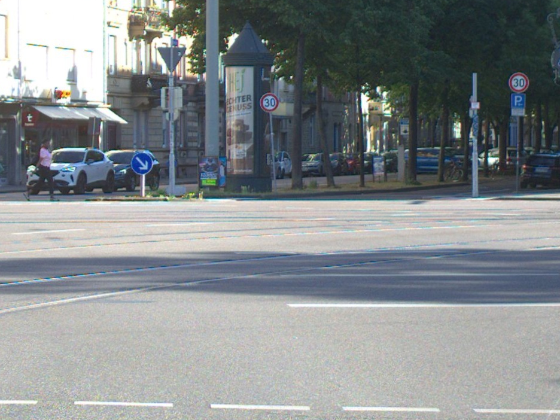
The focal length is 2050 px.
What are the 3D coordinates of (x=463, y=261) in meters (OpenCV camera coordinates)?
(2.02, 0.55, 22.59)

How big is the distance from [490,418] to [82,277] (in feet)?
30.8

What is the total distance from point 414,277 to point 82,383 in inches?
338

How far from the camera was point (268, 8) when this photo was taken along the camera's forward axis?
7155 cm

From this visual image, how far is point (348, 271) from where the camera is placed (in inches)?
813

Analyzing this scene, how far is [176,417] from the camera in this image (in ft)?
34.3

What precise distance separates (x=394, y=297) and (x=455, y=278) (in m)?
2.28

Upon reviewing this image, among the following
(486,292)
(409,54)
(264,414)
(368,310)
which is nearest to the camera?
(264,414)

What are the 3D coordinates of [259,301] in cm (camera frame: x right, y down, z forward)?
(-18, 77, 1741)

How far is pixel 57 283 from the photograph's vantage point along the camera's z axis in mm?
18919

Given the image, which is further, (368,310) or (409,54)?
(409,54)

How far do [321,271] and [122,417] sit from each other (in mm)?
10210

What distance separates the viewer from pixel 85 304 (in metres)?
16.9

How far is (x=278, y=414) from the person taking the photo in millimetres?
10768

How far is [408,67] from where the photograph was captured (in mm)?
79761

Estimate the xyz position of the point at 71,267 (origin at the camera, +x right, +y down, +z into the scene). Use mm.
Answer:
(-2153, 595, 21125)

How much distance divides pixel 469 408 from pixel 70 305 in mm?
6173

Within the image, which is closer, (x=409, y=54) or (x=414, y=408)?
(x=414, y=408)

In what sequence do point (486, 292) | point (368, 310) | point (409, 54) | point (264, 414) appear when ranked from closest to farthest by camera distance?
point (264, 414) < point (368, 310) < point (486, 292) < point (409, 54)

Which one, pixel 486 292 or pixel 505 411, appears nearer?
pixel 505 411

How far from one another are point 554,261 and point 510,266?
1070 millimetres

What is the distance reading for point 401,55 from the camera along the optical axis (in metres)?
79.9

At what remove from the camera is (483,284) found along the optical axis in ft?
63.4
